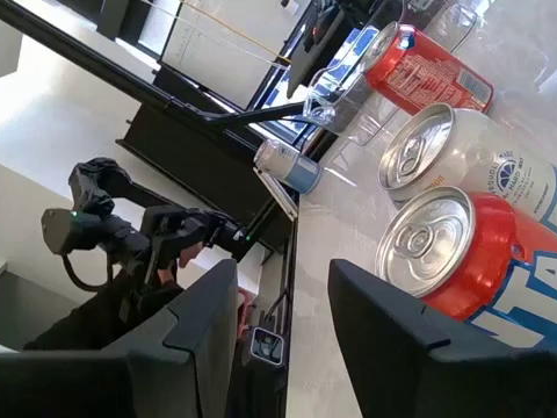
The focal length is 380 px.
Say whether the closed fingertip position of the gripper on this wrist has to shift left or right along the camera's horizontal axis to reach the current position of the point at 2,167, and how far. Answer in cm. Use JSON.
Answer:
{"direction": "left", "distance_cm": 201.9}

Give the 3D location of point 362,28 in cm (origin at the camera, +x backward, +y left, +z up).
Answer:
(-67.5, -14.7, 31.9)

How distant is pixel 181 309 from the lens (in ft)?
0.239

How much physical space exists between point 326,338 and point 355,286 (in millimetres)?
371

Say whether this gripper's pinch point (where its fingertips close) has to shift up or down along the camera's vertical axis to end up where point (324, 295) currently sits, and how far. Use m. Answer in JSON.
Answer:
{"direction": "down", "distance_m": 0.092}

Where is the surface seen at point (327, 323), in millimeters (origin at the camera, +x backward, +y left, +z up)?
(-446, -57, -134)

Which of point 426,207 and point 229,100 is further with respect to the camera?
point 229,100

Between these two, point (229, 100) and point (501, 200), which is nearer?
point (501, 200)

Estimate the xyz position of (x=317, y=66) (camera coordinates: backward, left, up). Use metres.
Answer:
(-1.229, -0.123, 0.459)

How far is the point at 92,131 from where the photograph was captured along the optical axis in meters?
3.214

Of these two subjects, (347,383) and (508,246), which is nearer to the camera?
(508,246)

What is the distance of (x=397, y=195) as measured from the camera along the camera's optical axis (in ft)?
0.688

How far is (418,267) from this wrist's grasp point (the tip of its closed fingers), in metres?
0.078

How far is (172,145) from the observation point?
10.721ft

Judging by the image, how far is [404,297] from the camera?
0.080 meters

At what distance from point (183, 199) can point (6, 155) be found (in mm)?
1421

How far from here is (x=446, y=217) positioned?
164 millimetres

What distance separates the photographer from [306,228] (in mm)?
664

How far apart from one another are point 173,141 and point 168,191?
451mm

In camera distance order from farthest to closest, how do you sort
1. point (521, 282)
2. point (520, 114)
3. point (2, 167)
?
point (2, 167) > point (520, 114) > point (521, 282)

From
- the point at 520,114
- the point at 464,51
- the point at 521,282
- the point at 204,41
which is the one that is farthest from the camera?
the point at 204,41

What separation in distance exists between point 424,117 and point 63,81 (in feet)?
12.251

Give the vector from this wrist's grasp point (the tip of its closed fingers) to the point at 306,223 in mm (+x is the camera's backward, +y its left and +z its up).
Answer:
(-568, -47, -7)

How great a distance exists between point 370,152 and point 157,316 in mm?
549

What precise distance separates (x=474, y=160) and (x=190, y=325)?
17.4cm

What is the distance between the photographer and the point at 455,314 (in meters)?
0.147

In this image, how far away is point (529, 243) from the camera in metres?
0.153
